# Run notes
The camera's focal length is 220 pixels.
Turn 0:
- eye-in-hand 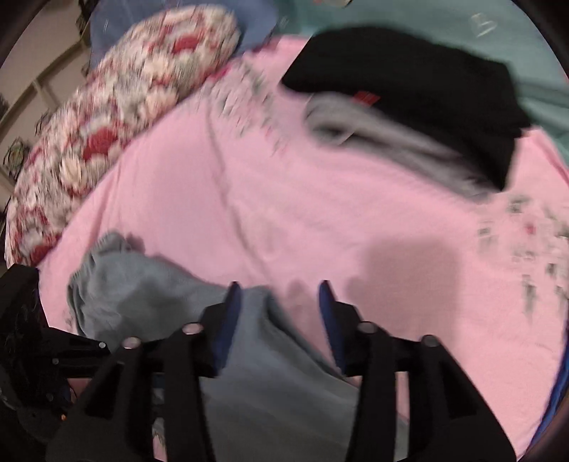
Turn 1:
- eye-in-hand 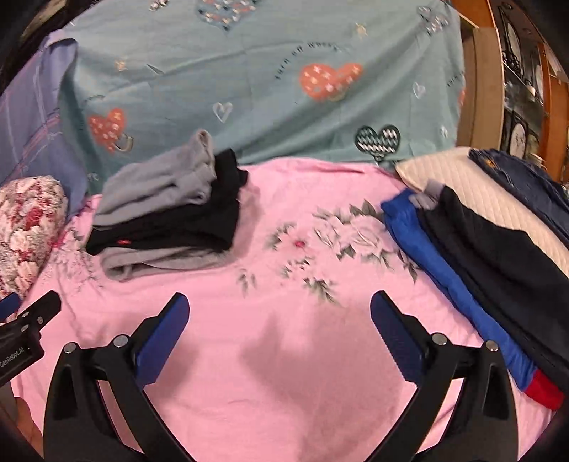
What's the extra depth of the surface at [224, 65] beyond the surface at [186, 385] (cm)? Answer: 19.9 cm
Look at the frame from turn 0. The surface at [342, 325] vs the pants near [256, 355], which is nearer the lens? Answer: the surface at [342, 325]
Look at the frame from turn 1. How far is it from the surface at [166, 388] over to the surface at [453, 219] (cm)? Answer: 51.7 cm
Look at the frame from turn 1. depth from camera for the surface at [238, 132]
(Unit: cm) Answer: 47.2 cm
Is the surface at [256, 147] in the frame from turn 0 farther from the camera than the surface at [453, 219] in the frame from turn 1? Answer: no
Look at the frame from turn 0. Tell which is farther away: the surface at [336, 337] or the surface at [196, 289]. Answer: the surface at [196, 289]
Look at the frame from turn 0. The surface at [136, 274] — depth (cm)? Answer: 19.6 cm
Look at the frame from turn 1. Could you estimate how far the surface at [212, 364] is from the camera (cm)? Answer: 20.8 cm
